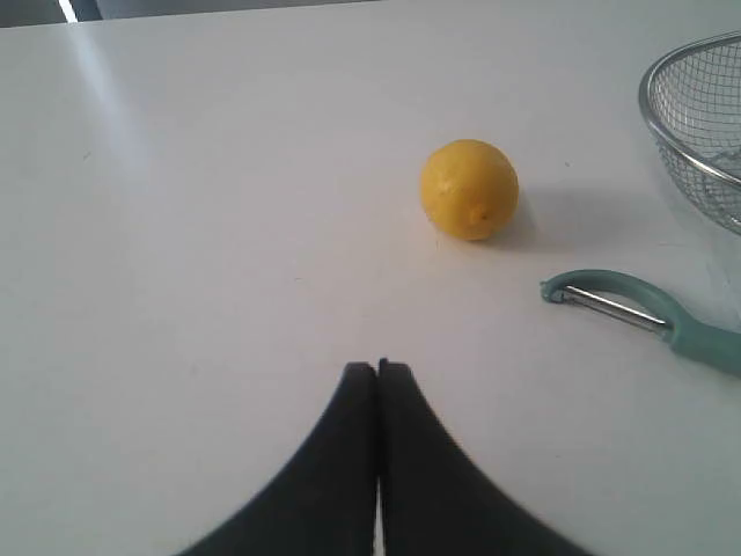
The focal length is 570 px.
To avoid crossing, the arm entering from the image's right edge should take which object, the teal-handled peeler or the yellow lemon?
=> The teal-handled peeler.
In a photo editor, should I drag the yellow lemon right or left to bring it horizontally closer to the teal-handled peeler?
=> Right.
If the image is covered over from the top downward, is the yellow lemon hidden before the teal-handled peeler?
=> Yes.
